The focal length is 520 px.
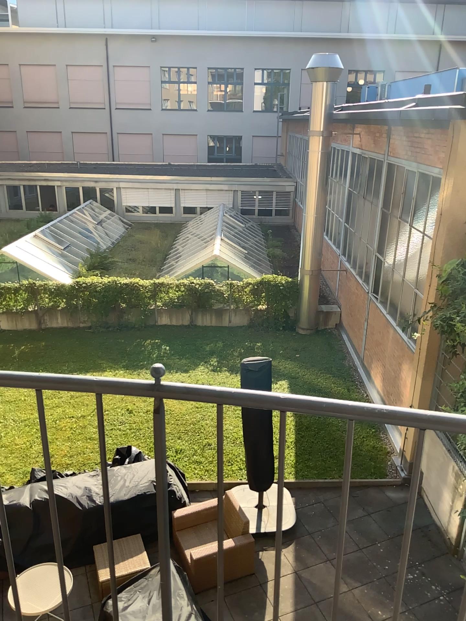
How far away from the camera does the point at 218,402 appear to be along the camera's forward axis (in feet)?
3.43

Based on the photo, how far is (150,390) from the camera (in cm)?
102

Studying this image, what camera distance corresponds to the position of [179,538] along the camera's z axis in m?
1.15

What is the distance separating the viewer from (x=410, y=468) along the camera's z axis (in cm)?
100

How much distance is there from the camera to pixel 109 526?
3.78 ft

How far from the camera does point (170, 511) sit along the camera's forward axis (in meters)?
1.14

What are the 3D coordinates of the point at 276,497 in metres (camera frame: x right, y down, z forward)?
(0.09, 0.39, 1.06)

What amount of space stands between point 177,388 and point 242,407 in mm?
135

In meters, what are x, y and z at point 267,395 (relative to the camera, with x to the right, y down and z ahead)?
(0.06, 0.17, 0.99)

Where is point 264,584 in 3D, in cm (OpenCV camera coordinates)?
(7, 60, 113)

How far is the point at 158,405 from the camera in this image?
104 cm

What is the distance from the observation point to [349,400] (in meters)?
1.61

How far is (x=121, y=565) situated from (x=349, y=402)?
2.17ft

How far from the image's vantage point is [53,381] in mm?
1045
